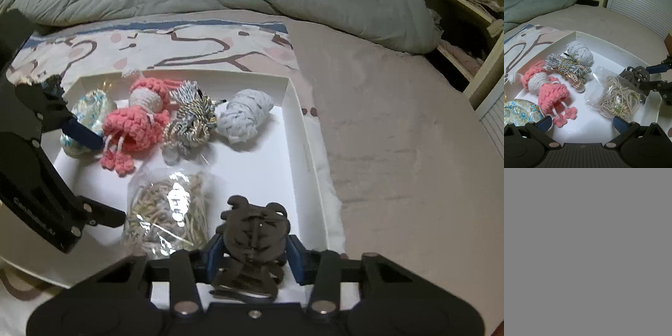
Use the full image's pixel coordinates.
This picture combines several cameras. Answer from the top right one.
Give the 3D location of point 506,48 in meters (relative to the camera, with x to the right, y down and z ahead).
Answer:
(-0.307, -0.148, 0.254)

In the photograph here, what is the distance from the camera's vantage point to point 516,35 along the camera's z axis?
296 millimetres

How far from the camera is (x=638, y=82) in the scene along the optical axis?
18.2 centimetres

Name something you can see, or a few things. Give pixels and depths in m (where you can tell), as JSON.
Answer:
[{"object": "slatted door", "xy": [647, 14]}, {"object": "pale blue yarn ball", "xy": [580, 54], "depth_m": 0.208}, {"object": "white shallow box", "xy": [620, 51], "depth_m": 0.234}, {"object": "pink crochet doll", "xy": [546, 88], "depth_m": 0.142}, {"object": "floral pouch", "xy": [519, 114], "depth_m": 0.125}]

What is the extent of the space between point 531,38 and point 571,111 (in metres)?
0.316

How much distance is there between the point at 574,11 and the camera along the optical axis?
0.573 m

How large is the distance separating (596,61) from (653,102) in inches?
7.03

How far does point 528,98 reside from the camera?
0.171 meters

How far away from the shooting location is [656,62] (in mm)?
351

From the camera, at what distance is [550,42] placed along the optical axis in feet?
0.925

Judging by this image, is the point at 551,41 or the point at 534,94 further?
the point at 551,41

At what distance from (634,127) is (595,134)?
0.092 m

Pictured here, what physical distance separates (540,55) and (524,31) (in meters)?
0.275

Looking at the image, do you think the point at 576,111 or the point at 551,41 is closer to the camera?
the point at 576,111

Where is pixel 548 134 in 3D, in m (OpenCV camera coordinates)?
(-0.068, 0.087, 0.141)

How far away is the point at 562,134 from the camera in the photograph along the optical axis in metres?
0.146

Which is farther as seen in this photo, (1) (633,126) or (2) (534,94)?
(2) (534,94)

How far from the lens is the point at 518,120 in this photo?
0.121 meters
